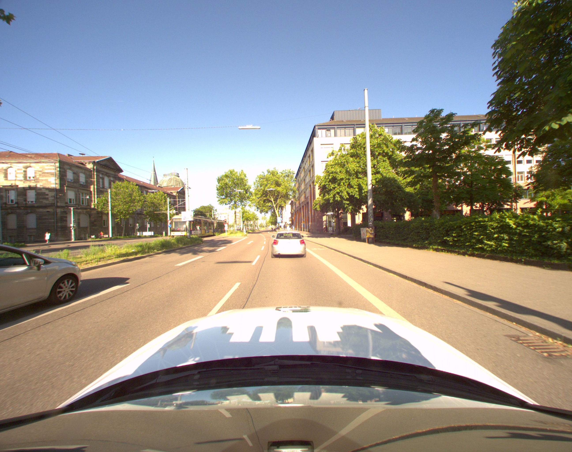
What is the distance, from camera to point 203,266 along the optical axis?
8715 mm

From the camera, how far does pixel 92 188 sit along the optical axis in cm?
4741

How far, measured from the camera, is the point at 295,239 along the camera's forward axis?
10.2 m

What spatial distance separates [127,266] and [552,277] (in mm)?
13462

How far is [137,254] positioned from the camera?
39.8 ft

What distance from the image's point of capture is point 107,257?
10670mm

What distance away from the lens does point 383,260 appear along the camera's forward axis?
8660mm

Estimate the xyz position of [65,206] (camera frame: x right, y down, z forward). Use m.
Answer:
(-43.76, -3.49, 41.76)

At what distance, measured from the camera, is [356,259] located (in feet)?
32.6

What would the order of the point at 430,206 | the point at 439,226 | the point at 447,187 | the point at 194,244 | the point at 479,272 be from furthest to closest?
the point at 430,206, the point at 447,187, the point at 194,244, the point at 439,226, the point at 479,272

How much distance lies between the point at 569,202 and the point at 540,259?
1.74 meters

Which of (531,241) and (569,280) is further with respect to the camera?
(531,241)

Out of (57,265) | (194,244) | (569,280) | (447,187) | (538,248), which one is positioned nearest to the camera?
(57,265)

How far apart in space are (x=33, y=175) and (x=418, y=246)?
63.9 meters

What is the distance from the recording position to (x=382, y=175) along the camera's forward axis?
1934 centimetres

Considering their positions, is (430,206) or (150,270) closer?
(150,270)

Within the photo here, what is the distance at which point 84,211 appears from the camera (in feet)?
150

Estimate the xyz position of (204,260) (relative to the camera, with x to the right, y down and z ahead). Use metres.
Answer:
(-4.08, 1.69, 10.22)

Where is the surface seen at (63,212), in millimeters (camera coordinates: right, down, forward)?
(-43669, -2355, 41190)

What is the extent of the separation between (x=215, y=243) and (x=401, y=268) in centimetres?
1852

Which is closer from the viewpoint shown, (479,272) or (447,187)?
(479,272)

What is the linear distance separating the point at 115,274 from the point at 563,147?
2553cm

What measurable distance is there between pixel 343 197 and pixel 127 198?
5014 centimetres
